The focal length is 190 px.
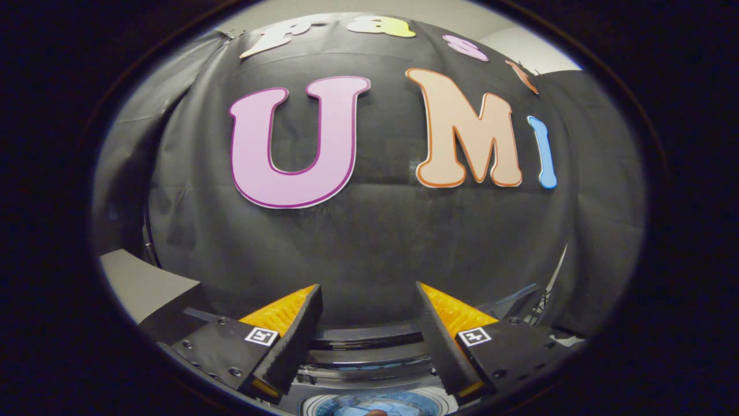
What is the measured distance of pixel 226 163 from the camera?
0.290 m

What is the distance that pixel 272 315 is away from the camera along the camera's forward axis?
8.4 centimetres

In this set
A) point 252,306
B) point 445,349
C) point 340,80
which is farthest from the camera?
point 252,306

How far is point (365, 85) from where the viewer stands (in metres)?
0.285

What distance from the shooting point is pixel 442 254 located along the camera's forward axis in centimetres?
35.7

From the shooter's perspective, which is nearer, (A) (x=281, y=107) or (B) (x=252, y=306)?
(A) (x=281, y=107)

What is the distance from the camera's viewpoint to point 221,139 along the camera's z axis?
0.911 ft

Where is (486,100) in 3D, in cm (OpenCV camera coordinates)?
(28.0, -32.4, 31.4)

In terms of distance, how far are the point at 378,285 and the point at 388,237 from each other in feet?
0.374

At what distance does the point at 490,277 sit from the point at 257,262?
0.537 meters

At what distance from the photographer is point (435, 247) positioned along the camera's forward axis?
352 mm

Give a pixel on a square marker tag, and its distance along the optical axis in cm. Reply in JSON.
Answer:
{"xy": [261, 336], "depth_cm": 5.6}

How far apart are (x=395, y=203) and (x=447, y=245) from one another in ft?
0.478

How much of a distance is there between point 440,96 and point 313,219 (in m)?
0.379

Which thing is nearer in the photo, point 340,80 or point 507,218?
point 340,80

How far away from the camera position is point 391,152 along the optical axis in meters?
0.316

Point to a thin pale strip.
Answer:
(560, 266)

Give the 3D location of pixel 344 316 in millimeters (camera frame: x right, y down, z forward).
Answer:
(-62, 255, 356)

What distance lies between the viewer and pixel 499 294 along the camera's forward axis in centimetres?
40.0
